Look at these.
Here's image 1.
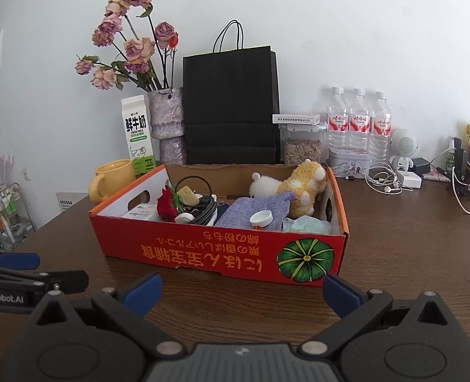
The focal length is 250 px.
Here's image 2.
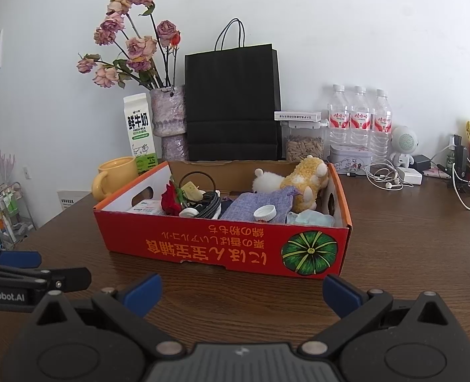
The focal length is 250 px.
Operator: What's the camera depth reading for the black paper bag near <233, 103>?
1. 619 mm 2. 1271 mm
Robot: 1. 619 mm
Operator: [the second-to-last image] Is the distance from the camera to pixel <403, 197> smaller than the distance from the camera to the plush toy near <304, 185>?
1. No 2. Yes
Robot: 1. No
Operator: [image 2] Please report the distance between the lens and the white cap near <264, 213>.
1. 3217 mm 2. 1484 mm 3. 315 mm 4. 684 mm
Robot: 3. 315 mm
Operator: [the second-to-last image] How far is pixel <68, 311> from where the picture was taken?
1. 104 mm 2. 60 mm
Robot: 2. 60 mm
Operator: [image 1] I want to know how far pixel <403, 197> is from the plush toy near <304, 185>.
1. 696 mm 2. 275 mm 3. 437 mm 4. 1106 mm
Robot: 2. 275 mm
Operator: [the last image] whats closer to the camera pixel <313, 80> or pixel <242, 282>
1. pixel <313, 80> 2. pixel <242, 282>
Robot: 2. pixel <242, 282>
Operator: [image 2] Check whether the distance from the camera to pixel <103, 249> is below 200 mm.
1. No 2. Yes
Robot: 1. No
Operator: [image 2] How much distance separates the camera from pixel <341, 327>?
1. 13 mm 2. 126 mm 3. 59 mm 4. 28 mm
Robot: 3. 59 mm
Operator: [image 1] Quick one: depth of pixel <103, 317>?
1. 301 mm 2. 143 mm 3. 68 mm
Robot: 3. 68 mm
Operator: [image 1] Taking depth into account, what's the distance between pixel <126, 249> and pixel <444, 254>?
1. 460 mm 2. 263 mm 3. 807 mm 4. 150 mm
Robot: 1. 460 mm
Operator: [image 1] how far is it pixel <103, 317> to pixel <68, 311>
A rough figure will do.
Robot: 13 mm
